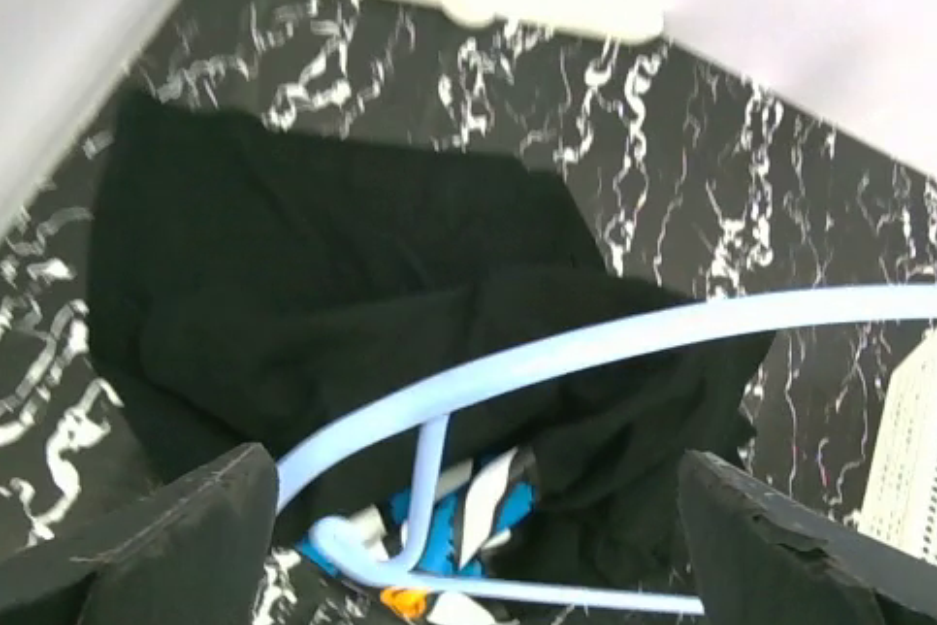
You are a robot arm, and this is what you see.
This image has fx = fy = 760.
### how far forward must the claw go to be level with the black cloth at pixel (284, 276)
I need it in millimeters.
294

### For the next grasp on the black cloth at pixel (284, 276), shift left or shift right?
left

